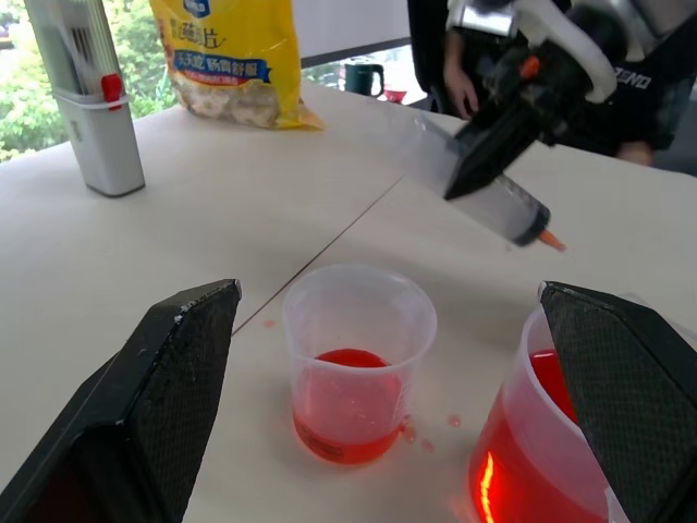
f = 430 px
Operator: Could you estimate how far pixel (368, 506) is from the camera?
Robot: 0.223 m.
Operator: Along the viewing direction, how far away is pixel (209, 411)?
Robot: 0.081 m.
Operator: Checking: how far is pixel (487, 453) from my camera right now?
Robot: 0.196 m.
